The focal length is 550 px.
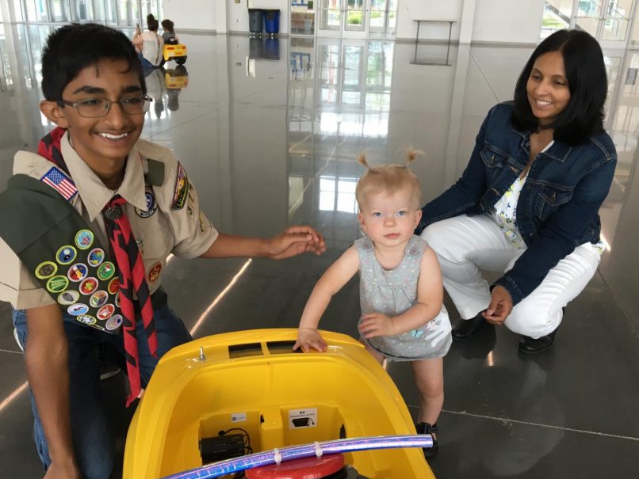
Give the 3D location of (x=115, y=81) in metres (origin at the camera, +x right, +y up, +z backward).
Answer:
(-0.44, 0.34, -1.19)

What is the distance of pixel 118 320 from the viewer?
142cm

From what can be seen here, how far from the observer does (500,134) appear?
2.03 m

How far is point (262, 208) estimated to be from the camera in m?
3.32

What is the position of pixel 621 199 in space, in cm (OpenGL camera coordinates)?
(200, 26, -366)

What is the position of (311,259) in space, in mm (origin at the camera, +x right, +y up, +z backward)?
(-41, -98, -2716)

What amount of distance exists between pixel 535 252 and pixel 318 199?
1.81m

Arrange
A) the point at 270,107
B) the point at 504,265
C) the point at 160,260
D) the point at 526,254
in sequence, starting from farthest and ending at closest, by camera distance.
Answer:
the point at 270,107 → the point at 504,265 → the point at 526,254 → the point at 160,260

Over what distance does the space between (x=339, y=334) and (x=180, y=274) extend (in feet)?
4.44

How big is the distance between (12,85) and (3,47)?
5.40 metres

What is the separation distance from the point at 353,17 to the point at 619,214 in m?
15.5

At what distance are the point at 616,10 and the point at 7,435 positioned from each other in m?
18.5

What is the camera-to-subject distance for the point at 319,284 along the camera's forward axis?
141cm

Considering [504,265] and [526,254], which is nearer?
[526,254]

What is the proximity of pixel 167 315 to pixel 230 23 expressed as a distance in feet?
57.5

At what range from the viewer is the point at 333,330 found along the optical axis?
7.04 feet

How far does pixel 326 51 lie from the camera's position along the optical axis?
1304cm

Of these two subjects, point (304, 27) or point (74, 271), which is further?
point (304, 27)

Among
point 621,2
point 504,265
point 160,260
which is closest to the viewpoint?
point 160,260

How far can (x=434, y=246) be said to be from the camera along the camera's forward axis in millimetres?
2110

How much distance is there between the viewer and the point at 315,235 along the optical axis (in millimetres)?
1589

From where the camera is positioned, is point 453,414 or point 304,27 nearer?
point 453,414

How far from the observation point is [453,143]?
4848mm
